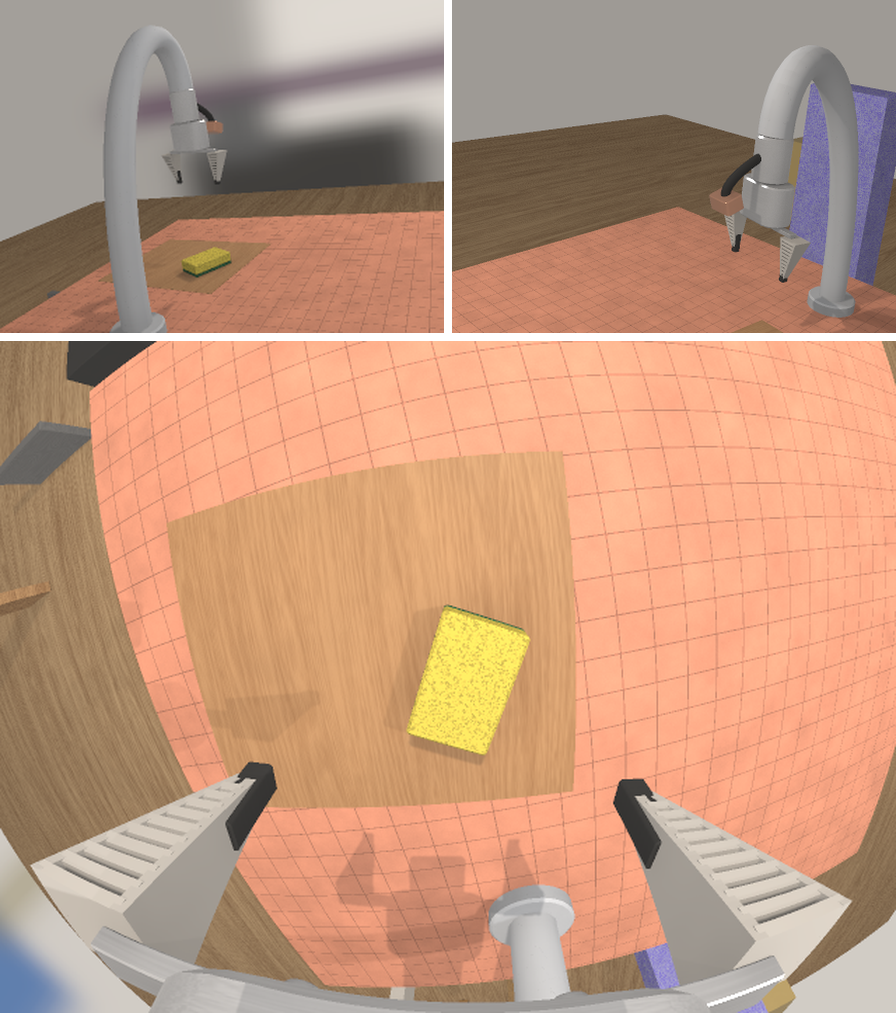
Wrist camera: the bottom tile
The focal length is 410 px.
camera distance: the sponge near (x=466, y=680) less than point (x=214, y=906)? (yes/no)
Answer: no
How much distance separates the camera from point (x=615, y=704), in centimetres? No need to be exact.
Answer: 30
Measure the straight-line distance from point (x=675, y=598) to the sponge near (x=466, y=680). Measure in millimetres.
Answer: 170
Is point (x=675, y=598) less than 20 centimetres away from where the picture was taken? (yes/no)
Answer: no
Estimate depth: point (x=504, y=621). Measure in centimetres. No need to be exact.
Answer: 28
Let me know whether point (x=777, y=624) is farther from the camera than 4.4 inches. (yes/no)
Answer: yes
